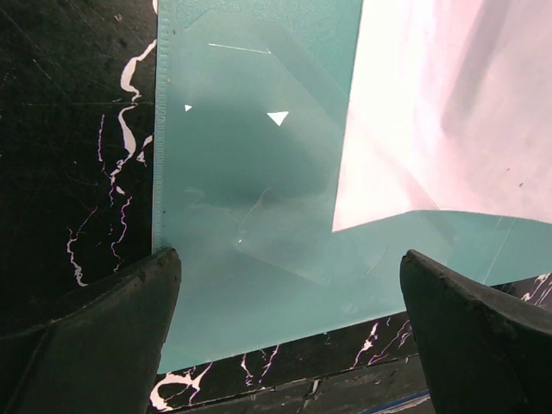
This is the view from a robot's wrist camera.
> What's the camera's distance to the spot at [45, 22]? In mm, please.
From the viewpoint of this photo, the spot at [45, 22] is 100 mm away.
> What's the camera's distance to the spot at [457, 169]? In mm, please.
From the viewpoint of this photo, the spot at [457, 169] is 201 mm away.
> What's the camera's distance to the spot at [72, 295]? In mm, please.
From the viewpoint of this photo, the spot at [72, 295] is 98 mm away.
